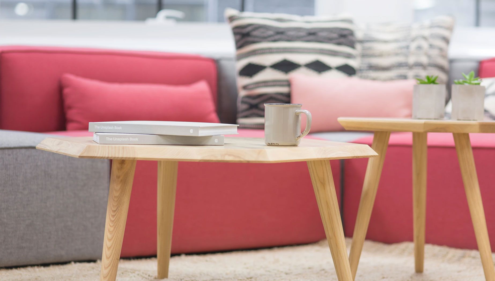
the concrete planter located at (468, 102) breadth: 0.09 m
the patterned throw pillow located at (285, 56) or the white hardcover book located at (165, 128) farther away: the patterned throw pillow
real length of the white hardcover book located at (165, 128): 0.32 m
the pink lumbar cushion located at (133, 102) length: 0.54 m
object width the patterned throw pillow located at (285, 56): 0.50 m
